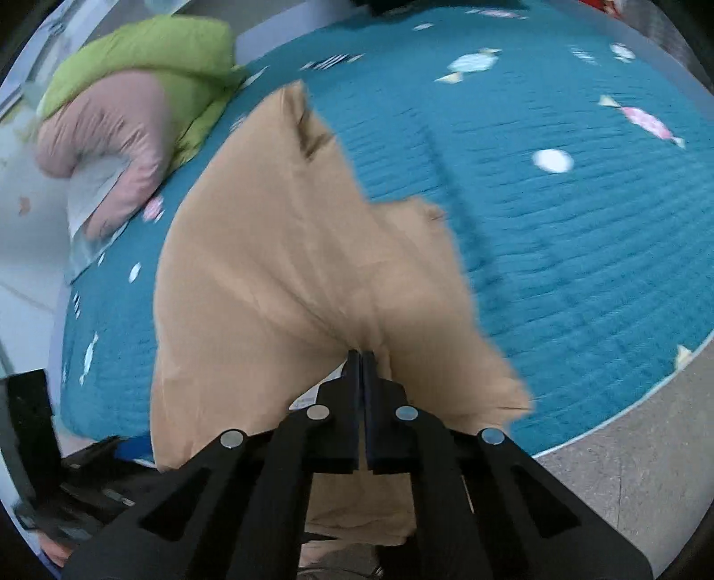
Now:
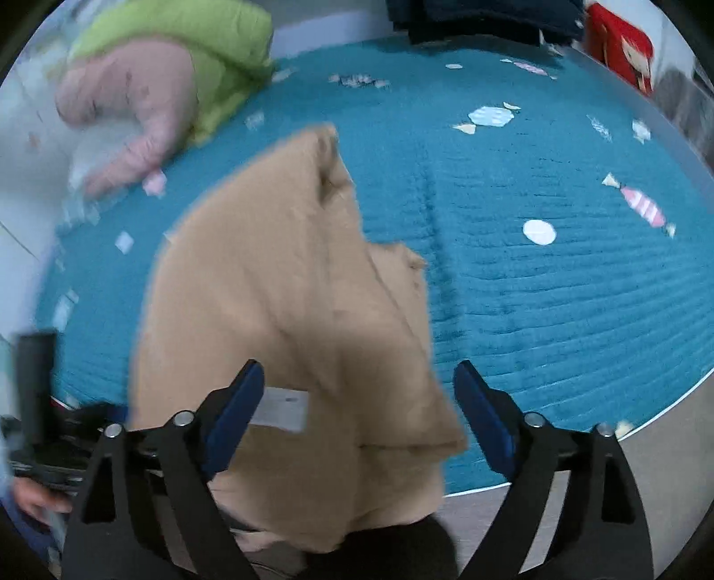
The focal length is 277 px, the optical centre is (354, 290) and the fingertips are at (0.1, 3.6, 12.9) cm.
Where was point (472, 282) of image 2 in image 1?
[498, 222]
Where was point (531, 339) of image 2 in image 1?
[574, 271]
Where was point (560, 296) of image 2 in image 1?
[592, 220]
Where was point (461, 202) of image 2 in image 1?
[465, 146]
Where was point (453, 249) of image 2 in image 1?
[469, 193]
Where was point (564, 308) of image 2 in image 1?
[599, 232]
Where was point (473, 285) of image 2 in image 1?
[500, 225]
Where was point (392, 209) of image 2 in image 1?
[396, 166]
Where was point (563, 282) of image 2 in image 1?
[591, 206]
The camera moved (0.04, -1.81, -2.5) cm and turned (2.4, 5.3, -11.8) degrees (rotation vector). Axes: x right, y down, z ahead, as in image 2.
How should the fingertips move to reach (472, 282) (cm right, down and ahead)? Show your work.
Same point in image 1: (498, 222)
Lens distortion: too large to triangulate
Depth ≈ 26.0 cm
Right of the camera ≈ 11.9 cm
Down from the camera ≈ -0.8 cm
From the fingertips = (right, down, depth) - fingertips = (11.9, -0.8, 26.0) - (0.1, 3.6, 12.9) = (11.8, -4.4, 13.1) cm
Between the fingers? no
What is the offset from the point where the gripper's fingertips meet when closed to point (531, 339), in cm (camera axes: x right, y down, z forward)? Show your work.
Same point in image 1: (574, 271)
Lens distortion: too large to triangulate
Depth ≈ 22.3 cm
Right of the camera ≈ 17.0 cm
Down from the camera ≈ 4.7 cm
From the fingertips = (right, down, depth) - fingertips = (17.0, 4.7, 22.3) - (0.1, 3.6, 12.9) = (16.9, 1.1, 9.4) cm
Between the fingers? no
